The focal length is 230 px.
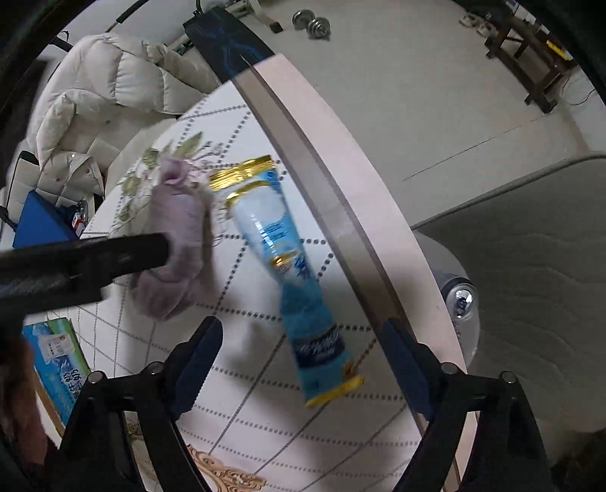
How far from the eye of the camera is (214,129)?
0.171 meters

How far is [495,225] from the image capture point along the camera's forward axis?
8.71 inches

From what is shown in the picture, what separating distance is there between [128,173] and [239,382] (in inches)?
9.63

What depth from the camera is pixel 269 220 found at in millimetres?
139

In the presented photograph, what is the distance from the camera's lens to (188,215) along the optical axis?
0.471 ft

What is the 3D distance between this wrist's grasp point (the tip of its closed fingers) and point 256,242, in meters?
0.054

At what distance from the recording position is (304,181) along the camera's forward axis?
0.514ft

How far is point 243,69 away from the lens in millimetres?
801

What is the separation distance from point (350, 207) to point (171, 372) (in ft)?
0.451

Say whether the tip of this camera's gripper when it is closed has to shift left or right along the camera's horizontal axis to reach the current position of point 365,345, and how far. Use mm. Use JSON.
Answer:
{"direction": "right", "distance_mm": 43}

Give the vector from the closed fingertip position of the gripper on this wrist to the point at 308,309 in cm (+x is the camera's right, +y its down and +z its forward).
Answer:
(0.2, -0.5, 0.8)

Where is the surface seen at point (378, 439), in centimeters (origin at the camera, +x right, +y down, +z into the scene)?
(6.7, 16.0, 15.0)

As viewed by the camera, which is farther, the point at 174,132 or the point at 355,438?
the point at 174,132

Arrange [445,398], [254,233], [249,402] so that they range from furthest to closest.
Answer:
[249,402] → [254,233] → [445,398]

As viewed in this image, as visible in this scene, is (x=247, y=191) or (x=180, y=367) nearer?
(x=180, y=367)

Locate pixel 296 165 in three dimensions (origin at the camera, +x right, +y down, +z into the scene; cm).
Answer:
(-0.4, -6.5, 15.7)

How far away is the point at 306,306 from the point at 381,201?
0.084m

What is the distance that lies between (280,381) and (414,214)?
0.830m

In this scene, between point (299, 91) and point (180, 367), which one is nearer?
point (180, 367)

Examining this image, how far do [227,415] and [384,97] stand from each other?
3.761 ft

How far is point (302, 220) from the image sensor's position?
15.8 cm

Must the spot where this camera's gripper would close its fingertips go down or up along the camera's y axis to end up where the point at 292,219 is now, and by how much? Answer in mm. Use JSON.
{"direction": "up", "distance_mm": 62}

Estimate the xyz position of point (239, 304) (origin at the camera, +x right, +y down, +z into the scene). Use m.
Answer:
(-0.048, 0.036, 0.170)

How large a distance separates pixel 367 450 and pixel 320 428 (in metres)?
0.053

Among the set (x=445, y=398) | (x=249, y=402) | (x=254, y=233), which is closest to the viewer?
(x=445, y=398)

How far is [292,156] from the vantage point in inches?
6.22

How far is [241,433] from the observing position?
17.6cm
